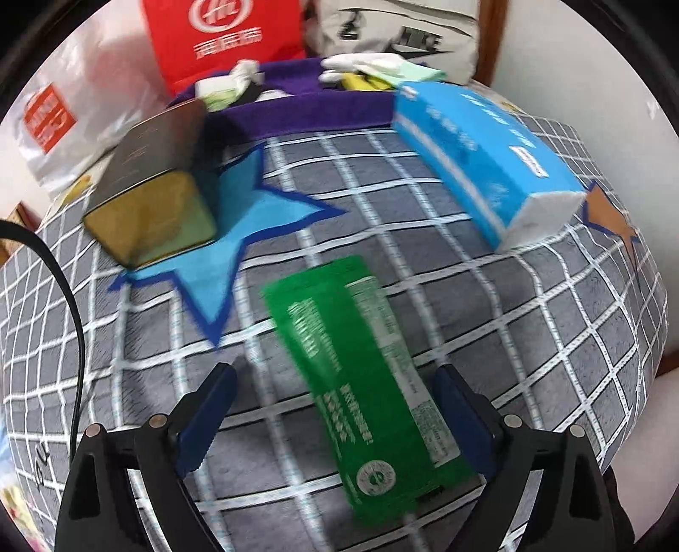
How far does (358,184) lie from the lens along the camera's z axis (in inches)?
6.73

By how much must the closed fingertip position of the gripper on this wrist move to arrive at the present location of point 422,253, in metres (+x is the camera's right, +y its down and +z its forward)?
(0.051, -0.059, 0.012)

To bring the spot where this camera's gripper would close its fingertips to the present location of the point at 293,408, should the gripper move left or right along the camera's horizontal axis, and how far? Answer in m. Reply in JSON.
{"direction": "left", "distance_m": 0.018}

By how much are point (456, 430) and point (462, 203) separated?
148 mm

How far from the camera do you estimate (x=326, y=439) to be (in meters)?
0.101

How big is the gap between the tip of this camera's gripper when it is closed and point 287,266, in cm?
5.7

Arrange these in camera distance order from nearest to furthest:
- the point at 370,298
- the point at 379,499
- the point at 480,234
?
the point at 379,499
the point at 370,298
the point at 480,234

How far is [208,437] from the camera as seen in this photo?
0.076 metres

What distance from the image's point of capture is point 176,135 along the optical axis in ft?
0.377

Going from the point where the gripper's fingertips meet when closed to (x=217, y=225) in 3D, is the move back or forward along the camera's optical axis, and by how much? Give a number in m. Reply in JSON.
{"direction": "forward", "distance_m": 0.019}

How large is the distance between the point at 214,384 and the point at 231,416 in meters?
0.025

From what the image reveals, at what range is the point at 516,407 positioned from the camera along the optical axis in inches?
4.08

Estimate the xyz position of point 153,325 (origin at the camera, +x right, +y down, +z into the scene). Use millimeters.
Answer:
(-105, 17, 124)

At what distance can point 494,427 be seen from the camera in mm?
63

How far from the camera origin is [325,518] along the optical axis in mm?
83

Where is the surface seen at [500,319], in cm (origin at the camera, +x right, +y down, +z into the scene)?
(9.2, 1.4, 12.4)

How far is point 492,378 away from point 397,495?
74mm

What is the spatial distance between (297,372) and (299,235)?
79 mm

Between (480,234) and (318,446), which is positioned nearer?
(318,446)

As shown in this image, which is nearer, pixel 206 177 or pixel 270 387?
pixel 270 387

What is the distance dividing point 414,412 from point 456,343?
4.1cm

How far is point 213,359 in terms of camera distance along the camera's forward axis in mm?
115

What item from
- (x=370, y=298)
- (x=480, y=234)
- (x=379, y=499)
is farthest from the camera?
(x=480, y=234)

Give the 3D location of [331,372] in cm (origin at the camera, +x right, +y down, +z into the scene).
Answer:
(-0.2, 3.4, 11.0)

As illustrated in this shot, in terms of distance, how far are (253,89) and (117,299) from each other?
25.7 cm

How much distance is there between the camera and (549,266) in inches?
5.47
